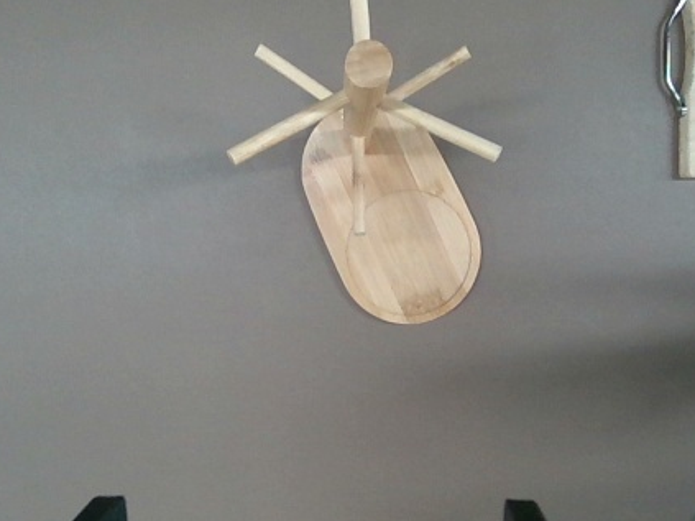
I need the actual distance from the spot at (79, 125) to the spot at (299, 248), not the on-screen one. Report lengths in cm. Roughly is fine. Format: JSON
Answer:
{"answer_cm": 24}
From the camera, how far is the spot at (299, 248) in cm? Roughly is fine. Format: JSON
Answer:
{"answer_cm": 62}
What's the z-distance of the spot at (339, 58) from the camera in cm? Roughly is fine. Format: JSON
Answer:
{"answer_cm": 61}
